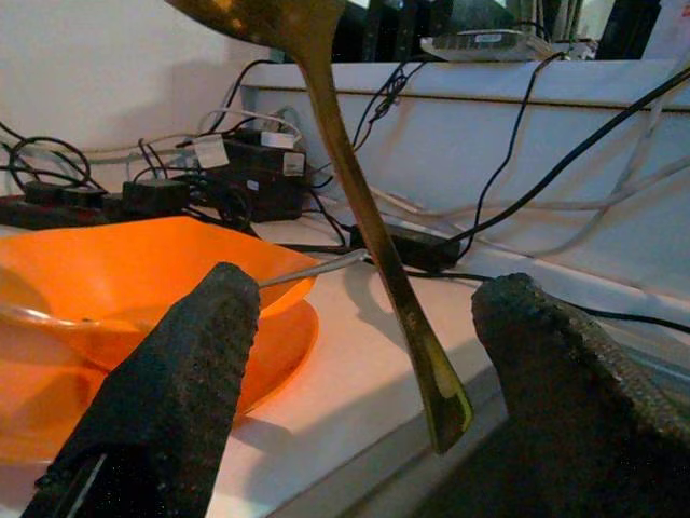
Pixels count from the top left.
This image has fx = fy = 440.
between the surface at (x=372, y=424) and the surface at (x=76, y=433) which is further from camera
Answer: surface at (x=372, y=424)
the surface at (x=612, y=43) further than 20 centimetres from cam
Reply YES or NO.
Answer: YES
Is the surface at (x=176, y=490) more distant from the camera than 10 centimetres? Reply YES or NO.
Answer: NO
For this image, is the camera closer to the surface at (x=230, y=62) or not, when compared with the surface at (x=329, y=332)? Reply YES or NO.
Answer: NO
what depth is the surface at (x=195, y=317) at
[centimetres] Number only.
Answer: 7.7
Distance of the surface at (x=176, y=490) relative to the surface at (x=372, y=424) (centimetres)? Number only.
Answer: 19.3
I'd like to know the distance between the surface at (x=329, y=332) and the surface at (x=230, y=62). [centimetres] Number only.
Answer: 59.7
